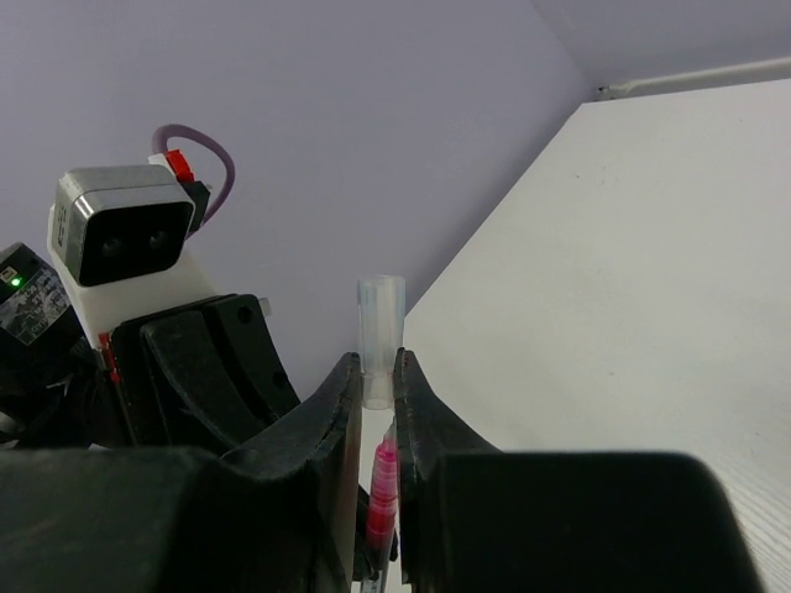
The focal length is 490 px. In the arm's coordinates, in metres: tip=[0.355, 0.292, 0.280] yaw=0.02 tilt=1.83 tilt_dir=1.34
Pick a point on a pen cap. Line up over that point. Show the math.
Pen cap: pixel (380, 293)
Going straight down, the gripper lands at: (380, 363)
Gap right in the picture ≈ 0.015 m
Gap up in the picture ≈ 0.006 m
Picture right, in the arm's axes = (cos(yaw), sin(yaw)) = (cos(0.02), sin(0.02)) = (1.000, 0.020)
Picture up, in the arm's axes = (-sin(yaw), cos(yaw)) = (-0.020, 1.000)
Move = gap right × picture right + gap up × picture up = 0.015 × (1.000, 0.020) + 0.006 × (-0.020, 1.000) = (0.015, 0.006) m
Target = tip + move = (0.355, 0.292) + (0.015, 0.006) = (0.370, 0.298) m
Distance to move = √(0.015² + 0.006²) = 0.016 m
Lined up before moving (within 0.02 m)? 0.016 < 0.02, so yes
